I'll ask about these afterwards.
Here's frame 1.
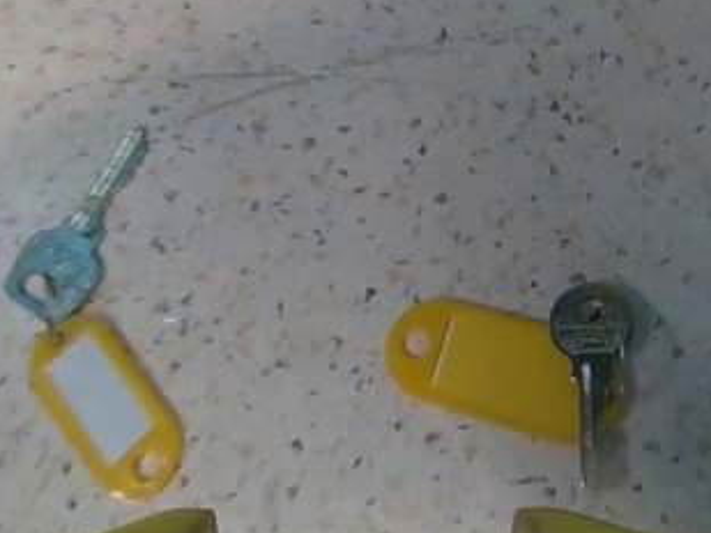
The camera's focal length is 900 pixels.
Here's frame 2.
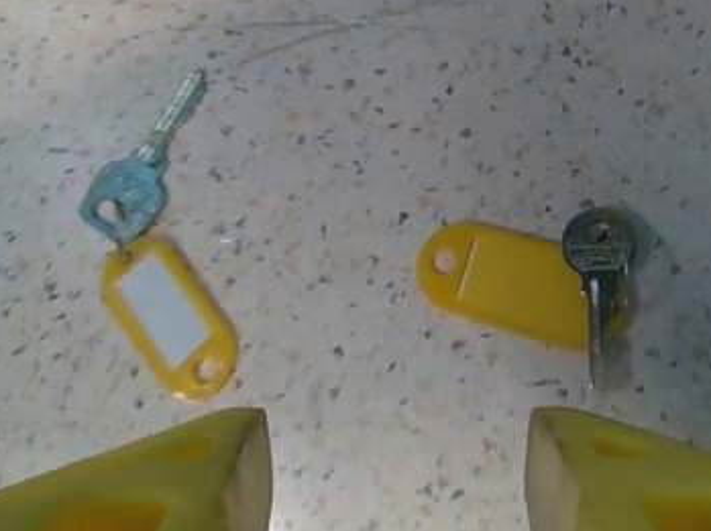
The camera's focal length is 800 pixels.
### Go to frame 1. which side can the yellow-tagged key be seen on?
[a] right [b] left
[a]

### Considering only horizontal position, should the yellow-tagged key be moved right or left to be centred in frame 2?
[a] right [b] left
[b]

